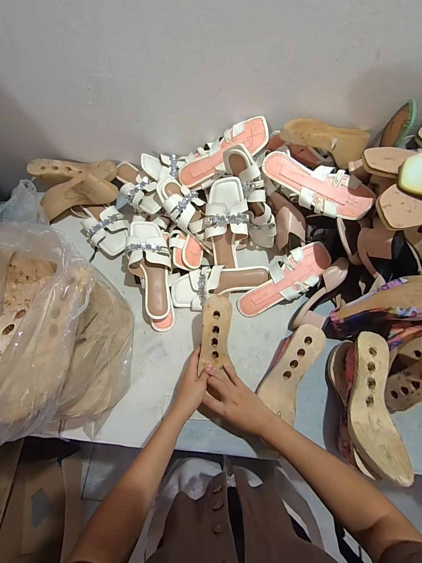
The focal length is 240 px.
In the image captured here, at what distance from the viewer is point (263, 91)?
48.7 centimetres

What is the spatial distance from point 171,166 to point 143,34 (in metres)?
0.24

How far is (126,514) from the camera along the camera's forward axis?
31.7 centimetres

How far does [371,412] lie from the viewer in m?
0.44

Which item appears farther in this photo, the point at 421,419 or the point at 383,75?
the point at 421,419

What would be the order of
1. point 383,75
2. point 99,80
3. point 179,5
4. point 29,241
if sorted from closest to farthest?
1. point 29,241
2. point 179,5
3. point 383,75
4. point 99,80

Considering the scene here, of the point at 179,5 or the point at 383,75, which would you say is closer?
the point at 179,5

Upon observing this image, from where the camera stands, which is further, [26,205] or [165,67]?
[26,205]

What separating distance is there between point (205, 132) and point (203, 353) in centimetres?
52.2

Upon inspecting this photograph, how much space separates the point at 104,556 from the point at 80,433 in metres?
0.27

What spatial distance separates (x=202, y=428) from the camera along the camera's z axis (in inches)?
19.62

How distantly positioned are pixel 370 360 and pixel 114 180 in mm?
753

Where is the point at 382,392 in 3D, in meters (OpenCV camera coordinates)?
(0.317, 0.207, 0.443)

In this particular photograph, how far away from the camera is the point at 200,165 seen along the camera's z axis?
585 millimetres

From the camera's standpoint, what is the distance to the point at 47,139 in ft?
2.11

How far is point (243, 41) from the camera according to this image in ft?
1.37

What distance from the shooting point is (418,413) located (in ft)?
1.66

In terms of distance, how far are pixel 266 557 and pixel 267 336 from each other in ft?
1.24

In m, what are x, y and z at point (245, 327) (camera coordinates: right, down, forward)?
(0.083, 0.111, 0.571)

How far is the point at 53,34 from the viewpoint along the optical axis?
0.44 m

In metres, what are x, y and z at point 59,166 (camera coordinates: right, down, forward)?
(-0.419, -0.319, 0.661)

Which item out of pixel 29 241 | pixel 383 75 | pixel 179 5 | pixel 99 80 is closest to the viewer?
pixel 29 241

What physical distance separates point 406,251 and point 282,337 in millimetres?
308
